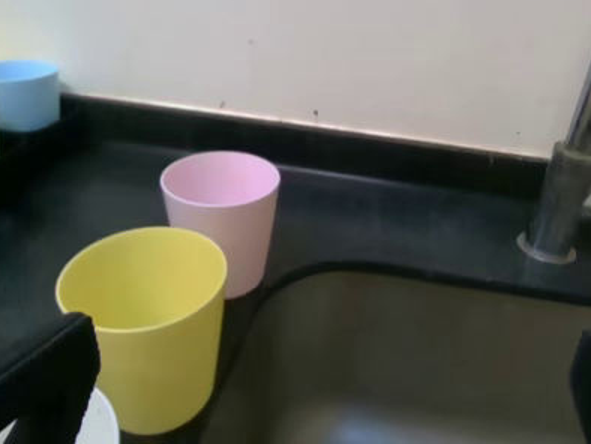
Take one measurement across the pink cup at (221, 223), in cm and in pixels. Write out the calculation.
Physical span ≈ 6.7 cm
Endpoints: (168, 216), (272, 231)
Apparent span = √((272 - 168)² + (231 - 216)²) = 105 px
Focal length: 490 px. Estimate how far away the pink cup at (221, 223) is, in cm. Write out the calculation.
Distance = focal length × physical span / apparent span = 490 × 6.7 / 105 = 31.3 cm
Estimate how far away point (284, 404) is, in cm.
27.6
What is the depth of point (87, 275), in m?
0.239
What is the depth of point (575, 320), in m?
0.355
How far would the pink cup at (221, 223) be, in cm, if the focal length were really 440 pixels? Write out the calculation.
Distance = focal length × physical span / apparent span = 440 × 6.7 / 105 = 28.1 cm
